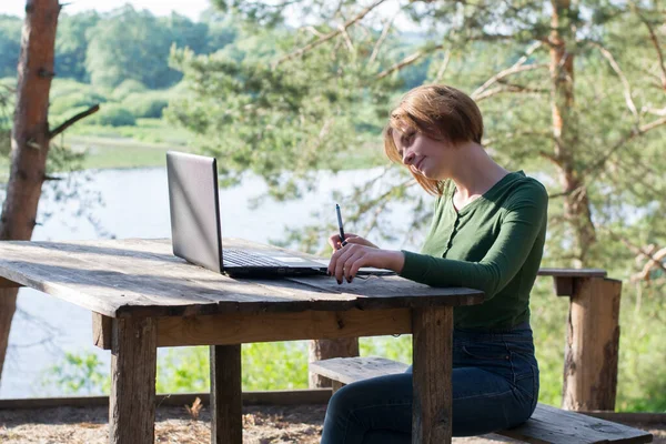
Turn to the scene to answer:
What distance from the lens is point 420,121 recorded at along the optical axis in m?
4.12

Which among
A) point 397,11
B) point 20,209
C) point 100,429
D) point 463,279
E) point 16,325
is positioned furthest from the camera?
point 16,325

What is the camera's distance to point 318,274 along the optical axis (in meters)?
3.95

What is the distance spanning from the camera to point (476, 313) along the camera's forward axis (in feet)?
13.4

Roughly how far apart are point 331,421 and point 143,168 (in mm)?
22822

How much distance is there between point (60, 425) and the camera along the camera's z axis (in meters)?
6.58

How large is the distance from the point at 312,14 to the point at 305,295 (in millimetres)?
12886

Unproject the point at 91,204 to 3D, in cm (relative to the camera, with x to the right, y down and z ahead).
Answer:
(-148, -11, 1066)

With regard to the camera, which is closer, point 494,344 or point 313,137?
point 494,344

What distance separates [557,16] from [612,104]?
57.1 inches

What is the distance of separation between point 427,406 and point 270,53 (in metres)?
16.1

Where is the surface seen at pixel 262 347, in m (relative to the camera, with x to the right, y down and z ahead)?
(-0.76, 1.35, 18.63)

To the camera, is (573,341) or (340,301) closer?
(340,301)

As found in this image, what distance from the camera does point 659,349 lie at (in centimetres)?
1969

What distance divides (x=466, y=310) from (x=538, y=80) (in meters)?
13.4

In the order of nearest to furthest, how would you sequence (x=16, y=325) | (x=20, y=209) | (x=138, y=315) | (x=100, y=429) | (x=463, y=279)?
1. (x=138, y=315)
2. (x=463, y=279)
3. (x=100, y=429)
4. (x=20, y=209)
5. (x=16, y=325)

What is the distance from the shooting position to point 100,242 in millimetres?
5042

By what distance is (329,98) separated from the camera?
14.6m

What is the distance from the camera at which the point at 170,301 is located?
3127 mm

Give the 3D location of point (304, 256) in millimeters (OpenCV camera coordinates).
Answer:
(-75, 92, 4589)

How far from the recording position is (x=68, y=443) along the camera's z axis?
6132 mm

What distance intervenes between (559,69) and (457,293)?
12.3 metres

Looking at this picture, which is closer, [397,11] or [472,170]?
[472,170]
